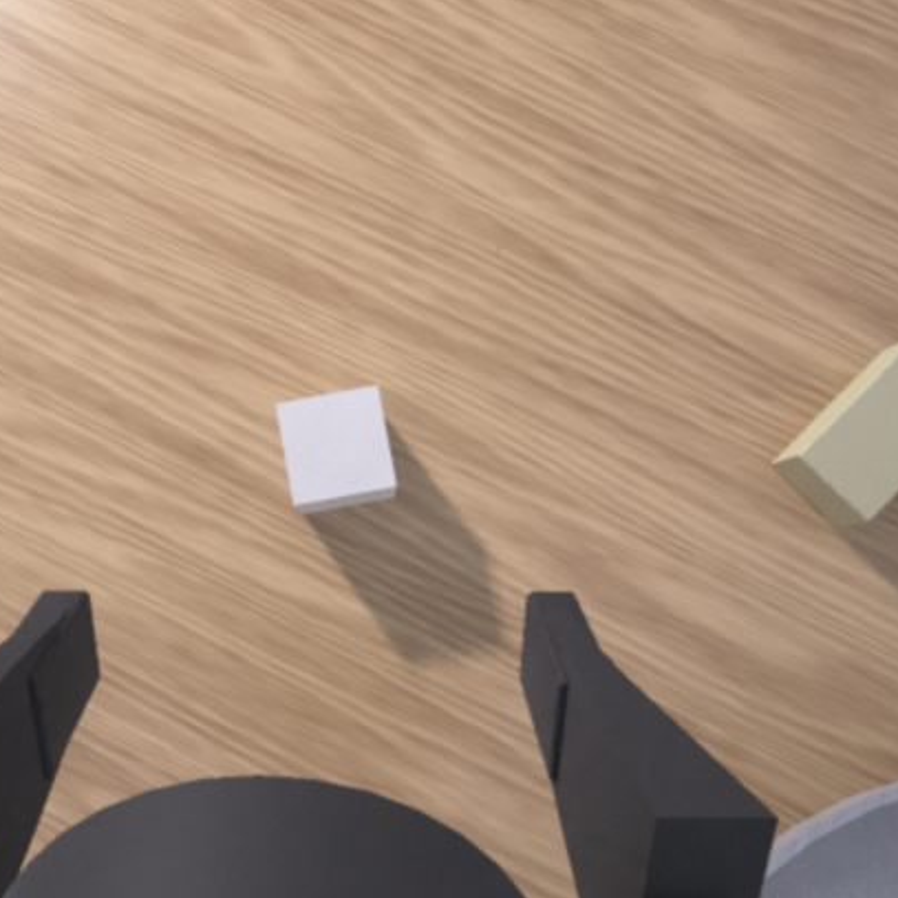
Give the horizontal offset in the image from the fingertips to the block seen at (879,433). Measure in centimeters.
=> Around 15.9 centimeters right.
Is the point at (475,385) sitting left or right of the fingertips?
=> From what I can see, right.
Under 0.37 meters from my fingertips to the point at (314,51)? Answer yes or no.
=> yes
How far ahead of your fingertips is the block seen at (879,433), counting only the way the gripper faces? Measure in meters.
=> Still 0.093 meters.
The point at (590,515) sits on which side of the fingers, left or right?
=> Looks like right.
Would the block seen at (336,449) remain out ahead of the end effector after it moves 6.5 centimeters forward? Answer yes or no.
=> yes
